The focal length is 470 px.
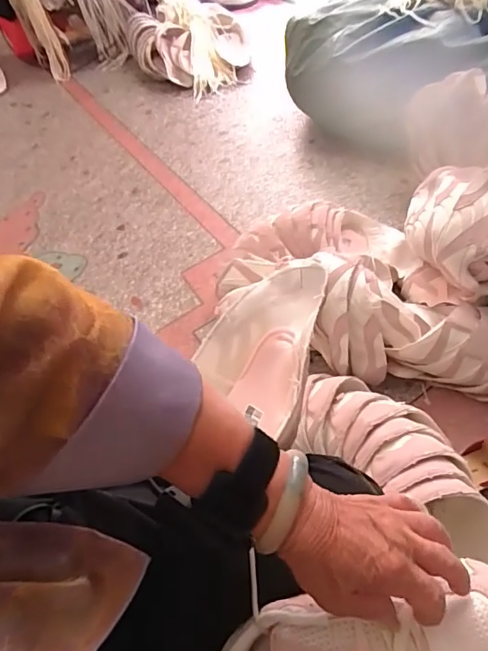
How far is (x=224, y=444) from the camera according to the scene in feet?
0.938

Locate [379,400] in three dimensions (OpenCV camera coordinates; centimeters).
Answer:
(20.3, 11.0, 66.5)

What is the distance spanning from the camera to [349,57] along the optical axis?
3.836 ft

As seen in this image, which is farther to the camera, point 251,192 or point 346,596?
point 251,192

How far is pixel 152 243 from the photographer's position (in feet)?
3.988

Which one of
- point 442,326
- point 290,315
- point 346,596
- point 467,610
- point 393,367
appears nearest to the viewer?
point 346,596

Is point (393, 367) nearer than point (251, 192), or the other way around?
point (393, 367)

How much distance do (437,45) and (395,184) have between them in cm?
33.6

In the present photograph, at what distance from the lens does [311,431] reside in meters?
0.676

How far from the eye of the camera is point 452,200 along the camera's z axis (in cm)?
76.3

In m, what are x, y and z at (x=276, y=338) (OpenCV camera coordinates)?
(0.041, 0.015, 0.515)

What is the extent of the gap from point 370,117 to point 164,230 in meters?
0.629

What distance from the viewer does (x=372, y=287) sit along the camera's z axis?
2.561ft

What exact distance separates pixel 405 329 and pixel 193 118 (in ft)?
3.722

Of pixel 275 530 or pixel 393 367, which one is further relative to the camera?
pixel 393 367

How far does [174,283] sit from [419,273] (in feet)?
1.814

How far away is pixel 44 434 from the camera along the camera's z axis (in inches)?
11.43

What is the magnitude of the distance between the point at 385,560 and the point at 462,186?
27.02 inches

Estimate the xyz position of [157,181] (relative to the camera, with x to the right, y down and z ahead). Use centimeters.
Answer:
(-22.9, -41.0, 138.1)

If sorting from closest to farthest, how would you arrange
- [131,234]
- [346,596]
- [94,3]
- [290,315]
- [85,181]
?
[346,596] → [290,315] → [131,234] → [85,181] → [94,3]

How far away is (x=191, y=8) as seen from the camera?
5.696 feet

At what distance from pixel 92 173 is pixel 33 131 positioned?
1.317 ft

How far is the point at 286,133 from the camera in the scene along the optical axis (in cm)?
140.5
